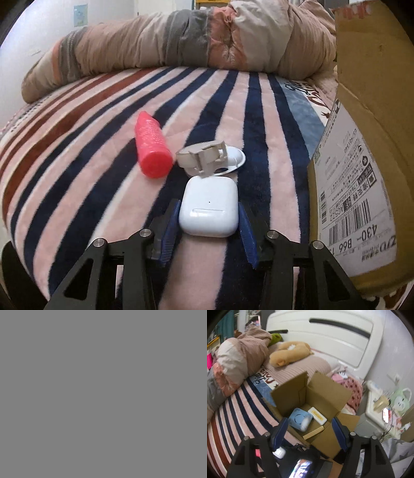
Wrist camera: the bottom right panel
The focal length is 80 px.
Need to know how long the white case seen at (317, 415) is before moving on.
Approximately 8.6cm.

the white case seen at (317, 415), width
Approximately 3.6cm.

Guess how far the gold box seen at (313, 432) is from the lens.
Approximately 27.6cm.

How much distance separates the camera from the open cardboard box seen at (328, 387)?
Approximately 25.1cm.

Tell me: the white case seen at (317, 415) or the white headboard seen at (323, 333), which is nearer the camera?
The white case.

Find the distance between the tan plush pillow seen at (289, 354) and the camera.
Approximately 41.3cm.

